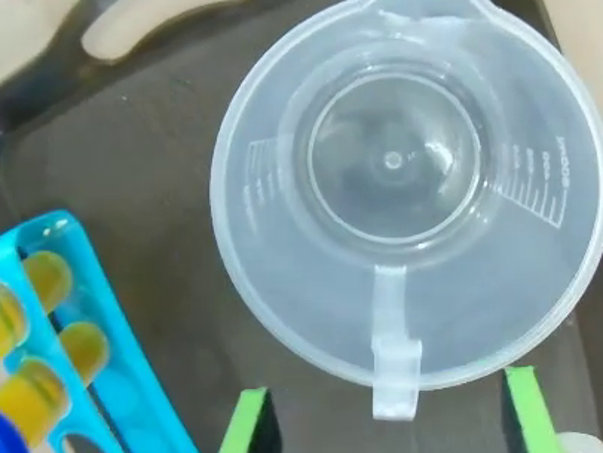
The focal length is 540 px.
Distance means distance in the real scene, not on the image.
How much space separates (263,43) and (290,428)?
189mm

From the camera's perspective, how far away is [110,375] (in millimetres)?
254

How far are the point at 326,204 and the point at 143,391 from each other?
0.432ft

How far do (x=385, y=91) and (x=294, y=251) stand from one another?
0.306 ft

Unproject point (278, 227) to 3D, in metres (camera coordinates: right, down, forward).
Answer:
(-0.007, 0.000, 0.164)

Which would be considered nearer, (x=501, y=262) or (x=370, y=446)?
(x=501, y=262)

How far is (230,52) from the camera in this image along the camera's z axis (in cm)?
22.9

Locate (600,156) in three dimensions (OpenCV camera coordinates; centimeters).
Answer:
(6.9, -1.7, 11.1)

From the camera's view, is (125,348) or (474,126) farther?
(125,348)

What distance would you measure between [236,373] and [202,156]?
0.354 feet

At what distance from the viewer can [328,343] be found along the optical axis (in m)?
0.138

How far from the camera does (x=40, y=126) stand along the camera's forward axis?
0.248 meters

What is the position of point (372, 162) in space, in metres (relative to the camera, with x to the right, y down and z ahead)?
(0.030, -0.028, 0.231)

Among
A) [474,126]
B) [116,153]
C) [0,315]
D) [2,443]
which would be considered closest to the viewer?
[2,443]

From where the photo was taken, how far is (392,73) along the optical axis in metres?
0.221

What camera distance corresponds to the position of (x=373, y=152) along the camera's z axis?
0.755ft

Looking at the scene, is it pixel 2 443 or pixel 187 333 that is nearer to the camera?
pixel 2 443

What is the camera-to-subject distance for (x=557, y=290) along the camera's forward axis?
125mm

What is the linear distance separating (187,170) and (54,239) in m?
0.073

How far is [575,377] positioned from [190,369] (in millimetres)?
197

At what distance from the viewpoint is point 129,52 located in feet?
0.762

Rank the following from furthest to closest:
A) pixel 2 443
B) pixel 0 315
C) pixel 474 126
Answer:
pixel 474 126 → pixel 0 315 → pixel 2 443

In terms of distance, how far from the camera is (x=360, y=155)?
0.231m
